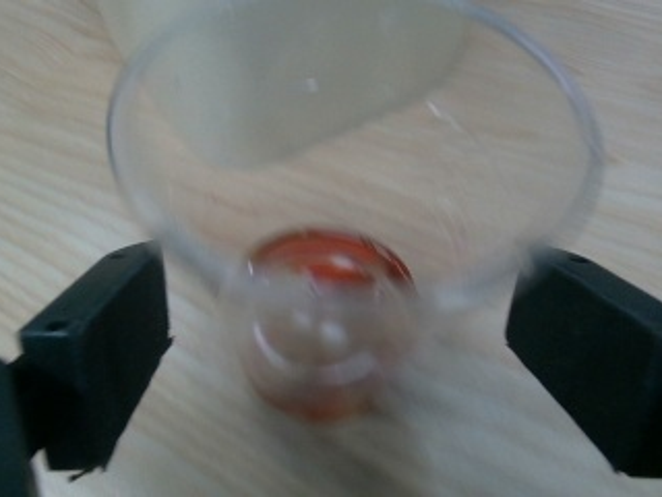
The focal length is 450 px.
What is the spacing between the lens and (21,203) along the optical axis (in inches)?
6.58

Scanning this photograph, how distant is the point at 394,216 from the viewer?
0.576ft

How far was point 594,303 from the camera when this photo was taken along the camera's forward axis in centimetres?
7.7

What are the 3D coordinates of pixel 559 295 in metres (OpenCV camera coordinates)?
(0.041, 0.008, 0.085)

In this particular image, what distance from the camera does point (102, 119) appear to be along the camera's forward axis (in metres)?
0.197

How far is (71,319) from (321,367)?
72 millimetres

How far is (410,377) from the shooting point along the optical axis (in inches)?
5.50

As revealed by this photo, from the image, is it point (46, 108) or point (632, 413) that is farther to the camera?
point (46, 108)

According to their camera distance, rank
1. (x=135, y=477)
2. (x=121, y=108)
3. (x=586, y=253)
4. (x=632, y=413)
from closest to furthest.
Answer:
(x=632, y=413), (x=135, y=477), (x=586, y=253), (x=121, y=108)

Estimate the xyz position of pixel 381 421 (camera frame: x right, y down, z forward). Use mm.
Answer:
(14, 50, 132)

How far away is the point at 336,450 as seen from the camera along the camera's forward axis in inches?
5.00

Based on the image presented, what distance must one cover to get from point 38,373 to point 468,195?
0.528ft

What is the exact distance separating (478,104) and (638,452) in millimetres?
176

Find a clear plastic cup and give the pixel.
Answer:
(342,195)

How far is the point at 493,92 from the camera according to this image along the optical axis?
0.220 meters

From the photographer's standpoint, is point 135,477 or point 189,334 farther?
point 189,334

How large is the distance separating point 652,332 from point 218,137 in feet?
0.510

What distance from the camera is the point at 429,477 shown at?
125 millimetres
